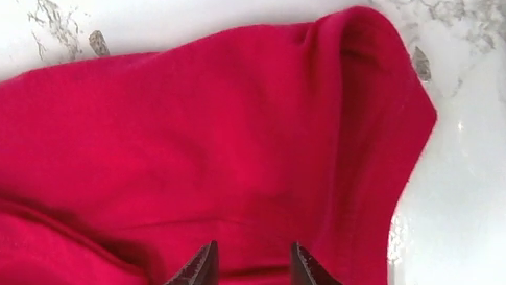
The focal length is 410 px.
Estimate the distance from the fingertips to the crimson red t-shirt near (x=79, y=179). Give it in meters.
roughly 0.087 m
